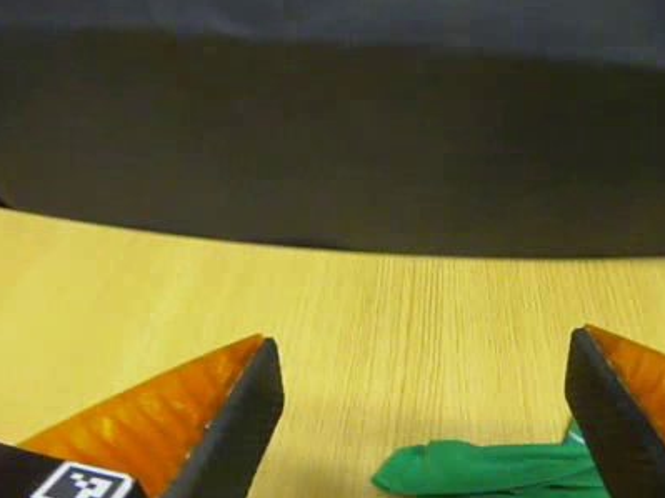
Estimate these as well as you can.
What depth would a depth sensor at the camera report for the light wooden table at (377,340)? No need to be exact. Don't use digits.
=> Twelve inches.
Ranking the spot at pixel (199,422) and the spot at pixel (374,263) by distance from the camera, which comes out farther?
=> The spot at pixel (374,263).
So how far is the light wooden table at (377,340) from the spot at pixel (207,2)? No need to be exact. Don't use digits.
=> Nine inches.
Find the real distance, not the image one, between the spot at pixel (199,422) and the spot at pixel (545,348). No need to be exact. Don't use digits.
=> Nine inches.
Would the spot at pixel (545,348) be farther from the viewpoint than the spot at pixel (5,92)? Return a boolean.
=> True
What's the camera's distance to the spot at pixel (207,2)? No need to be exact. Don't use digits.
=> Eight inches.
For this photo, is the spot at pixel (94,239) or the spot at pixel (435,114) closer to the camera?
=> The spot at pixel (435,114).
